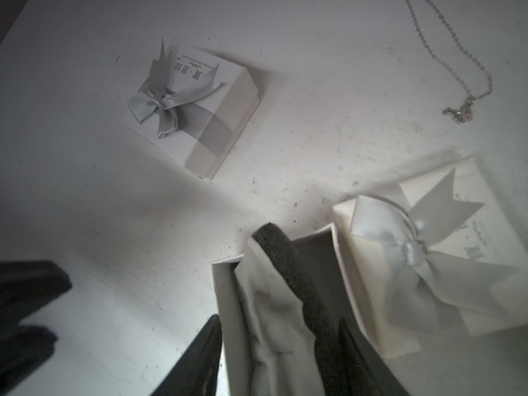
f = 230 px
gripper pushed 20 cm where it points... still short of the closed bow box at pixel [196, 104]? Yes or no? No
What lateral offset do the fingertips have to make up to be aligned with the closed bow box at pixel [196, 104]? 5.6 cm left
